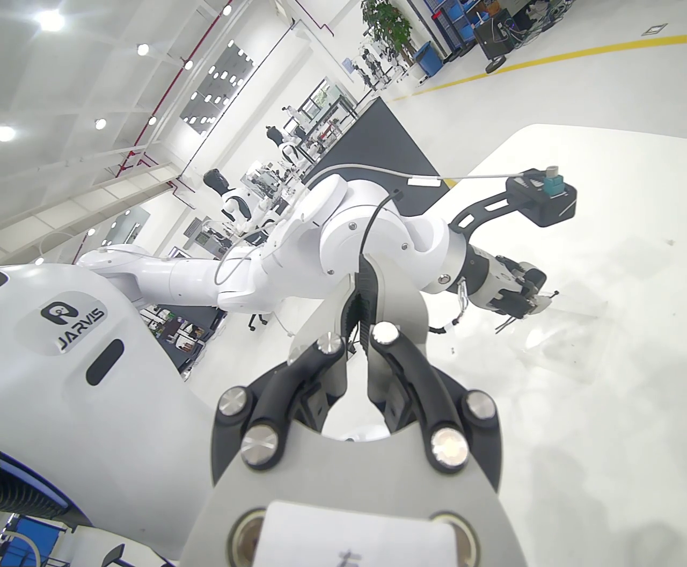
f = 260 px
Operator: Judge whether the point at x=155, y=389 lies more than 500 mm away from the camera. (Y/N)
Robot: N
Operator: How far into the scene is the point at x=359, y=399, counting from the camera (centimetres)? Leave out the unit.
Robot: 50.5
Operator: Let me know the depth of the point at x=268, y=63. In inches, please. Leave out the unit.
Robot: 205.2
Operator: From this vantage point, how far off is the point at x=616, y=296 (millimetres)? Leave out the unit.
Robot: 326
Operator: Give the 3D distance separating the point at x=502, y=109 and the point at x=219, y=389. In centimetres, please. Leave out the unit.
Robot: 392.6
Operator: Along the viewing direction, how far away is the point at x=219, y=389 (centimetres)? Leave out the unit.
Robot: 269.1
